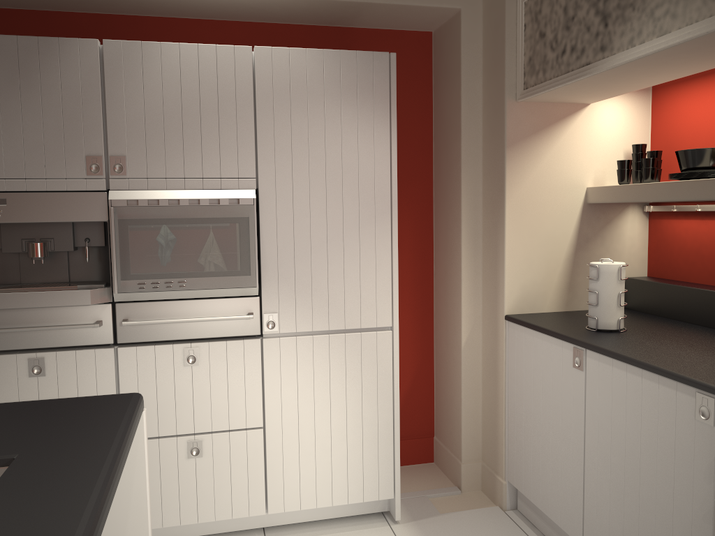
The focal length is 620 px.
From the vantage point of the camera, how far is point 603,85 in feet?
8.78

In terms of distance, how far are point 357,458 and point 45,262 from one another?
1.69 meters

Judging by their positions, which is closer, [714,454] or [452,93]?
[714,454]

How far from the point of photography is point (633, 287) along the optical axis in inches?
126

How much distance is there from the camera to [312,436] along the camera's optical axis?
2.91 metres

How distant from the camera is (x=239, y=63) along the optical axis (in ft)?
8.84

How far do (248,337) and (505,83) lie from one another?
1.74 meters

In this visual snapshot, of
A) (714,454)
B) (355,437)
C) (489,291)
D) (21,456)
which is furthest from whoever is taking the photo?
(489,291)

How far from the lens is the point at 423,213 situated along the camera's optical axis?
3.72 m

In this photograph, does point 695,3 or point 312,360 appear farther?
point 312,360

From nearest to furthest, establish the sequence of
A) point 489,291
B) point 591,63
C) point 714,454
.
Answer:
1. point 714,454
2. point 591,63
3. point 489,291

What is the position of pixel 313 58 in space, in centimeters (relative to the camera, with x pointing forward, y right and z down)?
(277, -20, -92)

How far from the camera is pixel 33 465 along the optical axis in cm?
128

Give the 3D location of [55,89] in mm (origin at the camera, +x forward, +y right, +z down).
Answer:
(2535, -1236, -716)

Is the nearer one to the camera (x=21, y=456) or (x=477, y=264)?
(x=21, y=456)

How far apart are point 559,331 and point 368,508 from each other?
132cm

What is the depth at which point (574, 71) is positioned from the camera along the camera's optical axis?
8.45ft

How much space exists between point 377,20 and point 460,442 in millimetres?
2384

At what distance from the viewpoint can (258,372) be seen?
9.26ft

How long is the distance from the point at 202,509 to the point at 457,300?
65.6 inches

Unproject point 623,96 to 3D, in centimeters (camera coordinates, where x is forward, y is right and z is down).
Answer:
(318, 137, -86)

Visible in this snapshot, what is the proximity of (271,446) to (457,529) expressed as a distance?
994mm

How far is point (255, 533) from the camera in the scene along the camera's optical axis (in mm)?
2987
